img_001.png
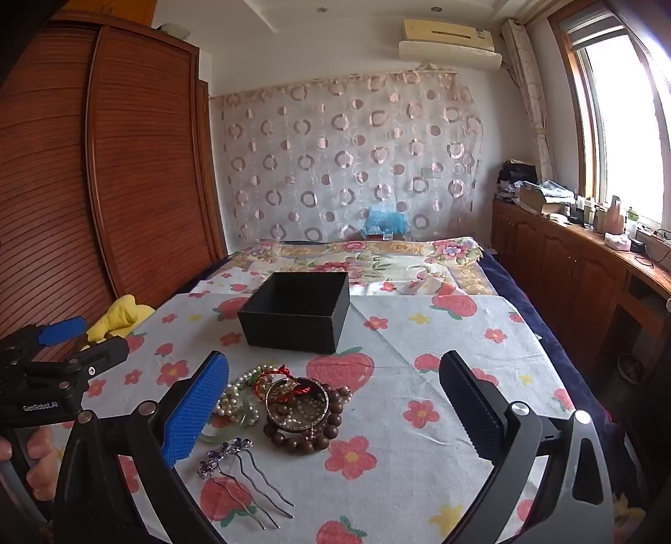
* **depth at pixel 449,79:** 148cm
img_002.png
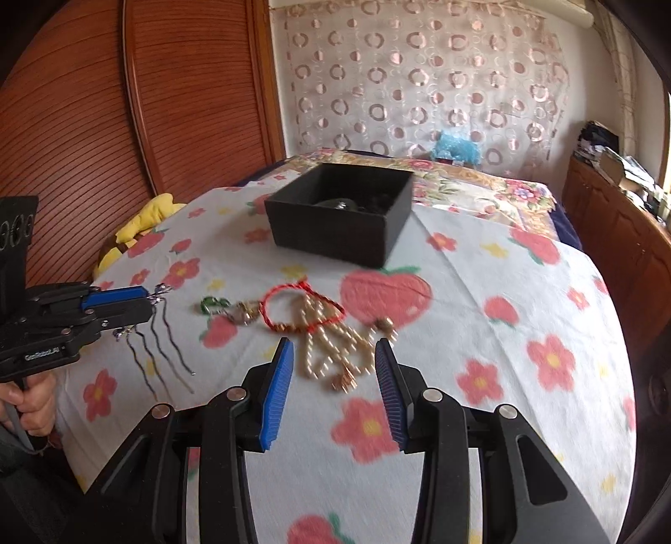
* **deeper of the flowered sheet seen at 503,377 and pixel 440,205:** pixel 440,205
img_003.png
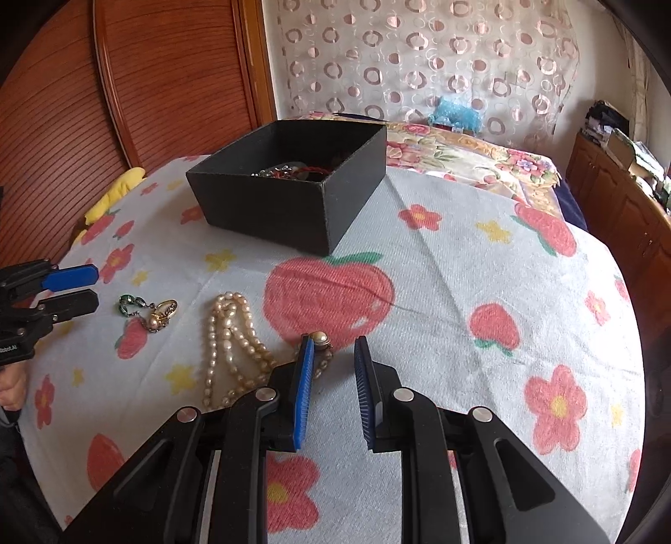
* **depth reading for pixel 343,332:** 14cm
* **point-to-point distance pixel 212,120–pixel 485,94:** 174cm
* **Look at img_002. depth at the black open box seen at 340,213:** 22cm
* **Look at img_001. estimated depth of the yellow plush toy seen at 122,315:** 53cm
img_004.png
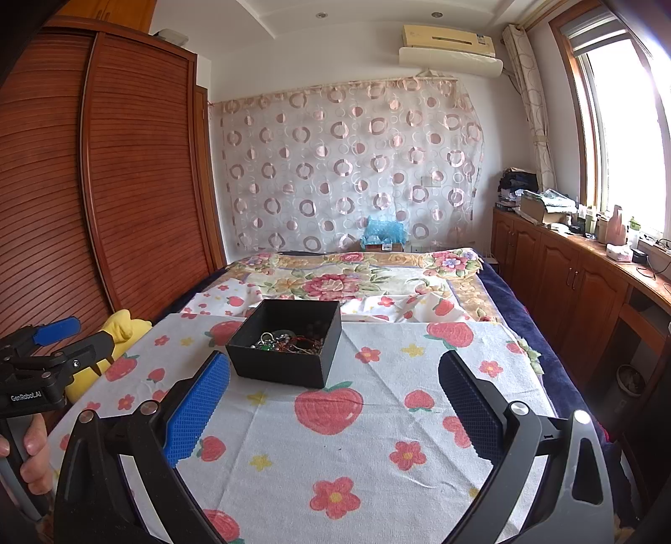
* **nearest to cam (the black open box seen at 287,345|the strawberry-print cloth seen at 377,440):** the strawberry-print cloth
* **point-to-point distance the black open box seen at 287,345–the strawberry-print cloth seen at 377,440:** 18cm
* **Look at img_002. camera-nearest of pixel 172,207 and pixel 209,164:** pixel 172,207
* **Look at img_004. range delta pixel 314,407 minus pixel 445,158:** -149cm
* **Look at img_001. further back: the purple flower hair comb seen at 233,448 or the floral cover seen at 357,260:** the floral cover
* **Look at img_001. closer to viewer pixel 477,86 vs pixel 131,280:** pixel 131,280
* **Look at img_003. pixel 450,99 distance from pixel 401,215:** 190cm
